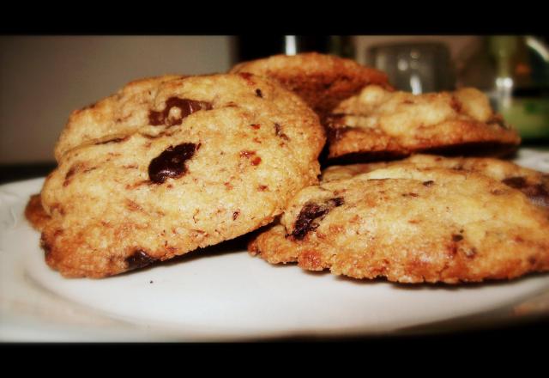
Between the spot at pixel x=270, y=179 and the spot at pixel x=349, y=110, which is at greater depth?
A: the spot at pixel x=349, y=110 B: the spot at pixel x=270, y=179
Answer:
A
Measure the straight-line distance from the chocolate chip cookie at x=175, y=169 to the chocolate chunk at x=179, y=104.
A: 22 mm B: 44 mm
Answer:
A
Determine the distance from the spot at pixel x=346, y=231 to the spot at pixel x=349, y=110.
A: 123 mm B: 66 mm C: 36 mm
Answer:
B
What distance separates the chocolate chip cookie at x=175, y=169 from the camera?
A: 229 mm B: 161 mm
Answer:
B
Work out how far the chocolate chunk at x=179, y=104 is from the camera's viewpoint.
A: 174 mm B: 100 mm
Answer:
A
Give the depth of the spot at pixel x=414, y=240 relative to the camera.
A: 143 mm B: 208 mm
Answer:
A
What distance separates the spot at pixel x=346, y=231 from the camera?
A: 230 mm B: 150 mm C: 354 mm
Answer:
B
